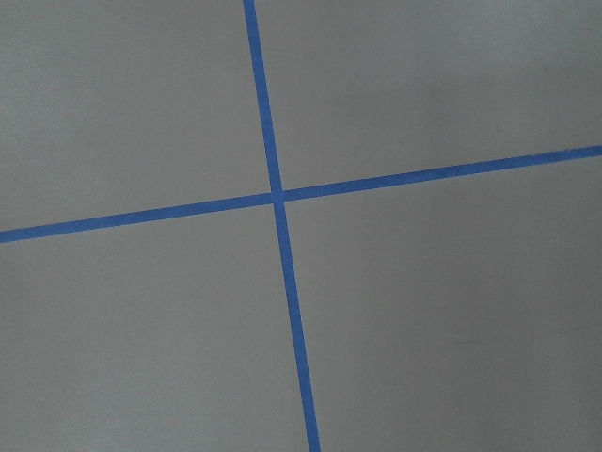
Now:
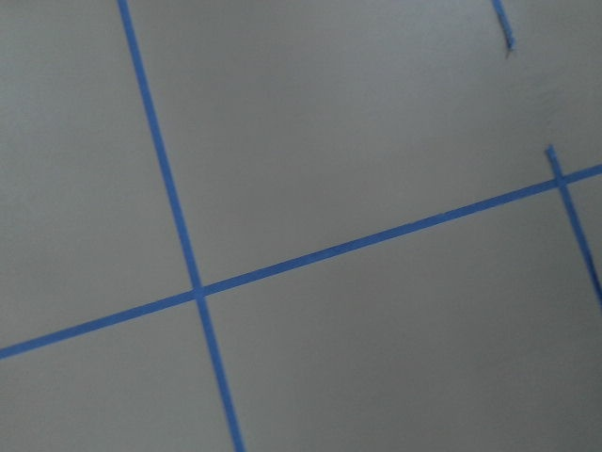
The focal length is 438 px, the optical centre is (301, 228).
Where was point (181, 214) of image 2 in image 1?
[268, 102]
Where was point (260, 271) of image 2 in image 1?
[350, 183]
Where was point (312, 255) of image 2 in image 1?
[413, 174]
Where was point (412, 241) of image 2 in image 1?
[529, 177]
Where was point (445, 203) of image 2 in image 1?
[573, 139]
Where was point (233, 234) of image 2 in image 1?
[326, 135]
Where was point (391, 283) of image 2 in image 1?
[497, 221]
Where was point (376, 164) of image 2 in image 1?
[503, 80]
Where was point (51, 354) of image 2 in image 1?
[101, 239]
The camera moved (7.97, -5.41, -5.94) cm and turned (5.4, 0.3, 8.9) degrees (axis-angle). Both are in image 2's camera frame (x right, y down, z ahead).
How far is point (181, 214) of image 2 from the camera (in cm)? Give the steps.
Match in image 1: (268, 102)
Lens distortion: small
With the camera's turn undone = (268, 102) rotated by (-5.4, -0.3, -8.9) degrees = (251, 152)
Shift in x = 251 - 181 = 70 px
Pixels from centre = 251 - 301 = -50 px
Depth = (focal length * move right - pixels from centre * move ahead) / shift = (438 * 7.97 - (-50) * (-5.94)) / 70 = (3490.86 - 297) / 70 = 3193.86 / 70 = 45.6 cm
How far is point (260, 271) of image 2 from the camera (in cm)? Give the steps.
Match in image 1: (350, 183)
Lens distortion: small
With the camera's turn undone = (350, 183) rotated by (-5.4, -0.3, -8.9) degrees = (343, 217)
Shift in x = 343 - 260 = 83 px
Pixels from centre = 343 - 301 = 42 px
Depth = (focal length * move right - pixels from centre * move ahead) / shift = (438 * 7.97 - 42 * (-5.94)) / 83 = (3490.86 - (-249.48)) / 83 = 3740.34 / 83 = 45.1 cm
